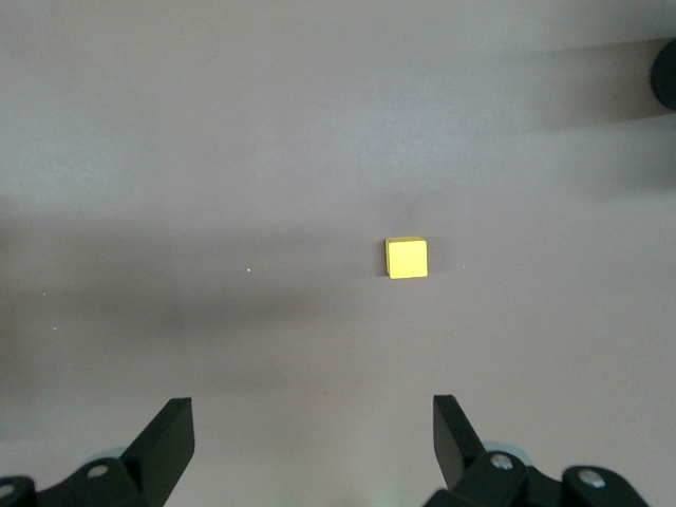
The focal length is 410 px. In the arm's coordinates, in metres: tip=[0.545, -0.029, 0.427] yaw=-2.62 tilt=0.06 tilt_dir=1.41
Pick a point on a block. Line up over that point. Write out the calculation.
Block: at (407, 259)
Where the gripper would land: (341, 247)
Gap right in the picture ≈ 0.088 m
Gap up in the picture ≈ -0.010 m
Picture right, in the arm's axes = (cos(yaw), sin(yaw)) = (cos(-2.62), sin(-2.62)) = (-0.867, -0.498)
Picture up, in the arm's axes = (-sin(yaw), cos(yaw)) = (0.498, -0.867)
Move = gap right × picture right + gap up × picture up = 0.088 × (-0.867, -0.498) + (-0.010) × (0.498, -0.867) = (-0.081, -0.035) m
New position = tip + move = (0.545, -0.029) + (-0.081, -0.035) = (0.464, -0.064) m
Distance to move = √((-0.081)² + (-0.035)²) = 0.088 m
Lined up before moving (within 0.02 m)? 0.088 ≥ 0.02, so no
